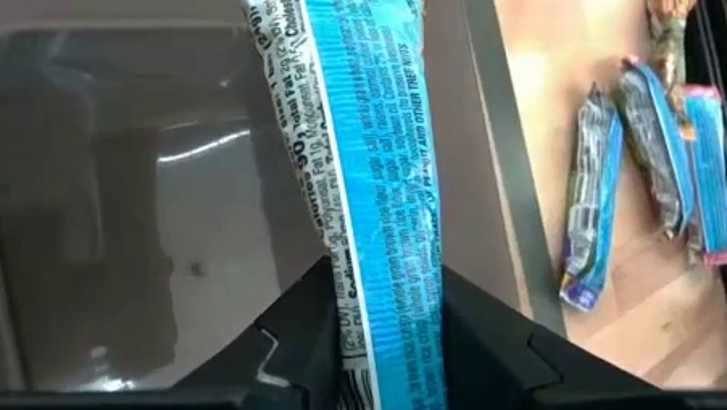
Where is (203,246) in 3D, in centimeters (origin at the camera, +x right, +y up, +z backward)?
(-5.8, -1.5, -18.8)

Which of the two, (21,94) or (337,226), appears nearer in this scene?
(337,226)

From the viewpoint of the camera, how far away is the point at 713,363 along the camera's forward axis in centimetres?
41.5

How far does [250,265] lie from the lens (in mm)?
198

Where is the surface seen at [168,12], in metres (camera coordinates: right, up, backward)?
(-0.071, 0.070, -0.183)

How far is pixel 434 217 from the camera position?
0.291 feet

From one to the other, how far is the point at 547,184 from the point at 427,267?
248 mm

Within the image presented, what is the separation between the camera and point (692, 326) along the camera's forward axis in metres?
0.400

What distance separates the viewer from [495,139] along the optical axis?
11.36 inches

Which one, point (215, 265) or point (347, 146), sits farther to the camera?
point (215, 265)

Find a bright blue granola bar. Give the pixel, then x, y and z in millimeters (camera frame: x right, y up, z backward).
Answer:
[360, 170], at (-1, 6, -83)

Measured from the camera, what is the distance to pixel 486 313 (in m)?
0.080

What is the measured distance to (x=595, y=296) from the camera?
1.020 ft

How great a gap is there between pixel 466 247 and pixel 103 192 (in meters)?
0.174

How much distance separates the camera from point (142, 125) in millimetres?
177

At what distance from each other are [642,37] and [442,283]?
0.378 m

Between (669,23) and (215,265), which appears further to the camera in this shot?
(669,23)

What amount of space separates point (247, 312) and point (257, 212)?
3.8 centimetres
